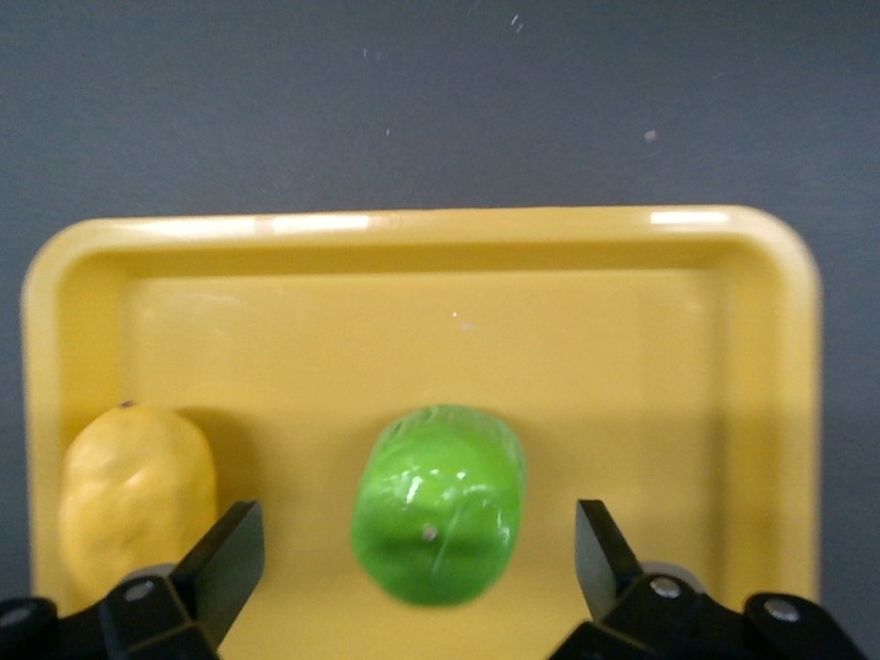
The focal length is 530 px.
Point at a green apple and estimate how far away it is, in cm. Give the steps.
Position in the image: (440, 505)
Edge pixels: (359, 485), (519, 525)
Apparent span = √((519 - 359)² + (525 - 485)²) = 165 px
True span ≈ 5.7 cm
Depth = focal length · true span / apparent span = 530 · 5.7 / 165 = 18.3 cm
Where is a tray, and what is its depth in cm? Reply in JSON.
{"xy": [454, 237], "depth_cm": 22.7}
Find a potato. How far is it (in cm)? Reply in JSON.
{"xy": [135, 499], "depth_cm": 20.0}
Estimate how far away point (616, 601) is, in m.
0.104
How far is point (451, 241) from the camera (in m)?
0.228
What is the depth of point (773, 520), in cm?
22.6
